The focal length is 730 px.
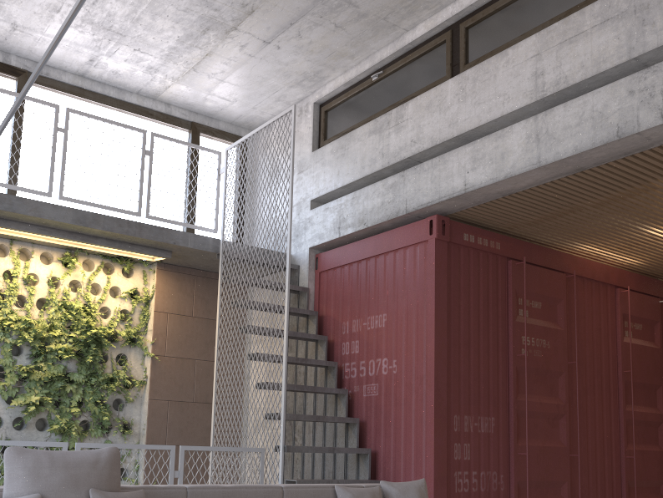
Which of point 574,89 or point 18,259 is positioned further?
point 18,259

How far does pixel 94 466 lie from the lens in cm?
338

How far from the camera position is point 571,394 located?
7717 mm

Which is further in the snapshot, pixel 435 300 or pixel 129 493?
pixel 435 300

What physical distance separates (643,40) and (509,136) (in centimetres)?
121

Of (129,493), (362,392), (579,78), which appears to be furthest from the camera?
(362,392)

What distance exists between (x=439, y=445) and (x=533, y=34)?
3558 millimetres

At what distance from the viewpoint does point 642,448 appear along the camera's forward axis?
8.28 m

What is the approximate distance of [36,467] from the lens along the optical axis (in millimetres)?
3224

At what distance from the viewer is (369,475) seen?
22.3 ft

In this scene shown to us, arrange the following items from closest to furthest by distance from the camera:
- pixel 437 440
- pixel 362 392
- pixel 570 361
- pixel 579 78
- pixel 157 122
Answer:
pixel 579 78 → pixel 437 440 → pixel 362 392 → pixel 570 361 → pixel 157 122

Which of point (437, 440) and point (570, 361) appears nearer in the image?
point (437, 440)

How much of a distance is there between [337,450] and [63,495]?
12.2 feet

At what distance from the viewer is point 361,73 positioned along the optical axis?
8153 mm

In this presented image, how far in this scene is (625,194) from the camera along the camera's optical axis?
6.52 metres

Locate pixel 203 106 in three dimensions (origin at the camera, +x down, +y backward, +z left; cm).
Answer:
(-173, -923, 158)

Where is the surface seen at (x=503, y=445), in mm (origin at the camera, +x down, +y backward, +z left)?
(1888, -6922, -1654)

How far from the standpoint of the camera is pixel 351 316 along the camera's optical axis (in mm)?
7659

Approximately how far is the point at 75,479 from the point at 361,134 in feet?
17.6

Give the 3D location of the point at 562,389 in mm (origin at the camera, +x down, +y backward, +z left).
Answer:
(1467, -7587, -2408)

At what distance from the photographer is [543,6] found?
6.37 metres

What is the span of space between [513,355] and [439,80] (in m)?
2.73

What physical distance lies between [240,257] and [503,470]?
3351 mm
